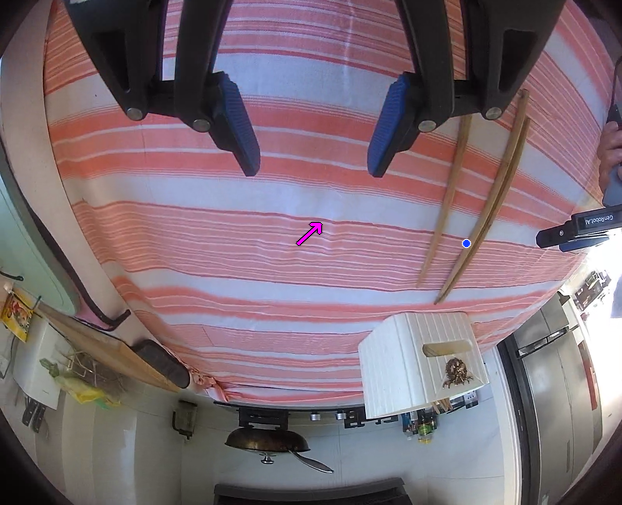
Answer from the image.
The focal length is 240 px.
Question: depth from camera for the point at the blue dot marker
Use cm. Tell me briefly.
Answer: Estimated at 19.8 cm.

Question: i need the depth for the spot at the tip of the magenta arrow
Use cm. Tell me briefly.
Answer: About 17.9 cm.

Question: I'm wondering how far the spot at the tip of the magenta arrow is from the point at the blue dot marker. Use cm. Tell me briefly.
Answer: Somewhere around 14.6 cm.

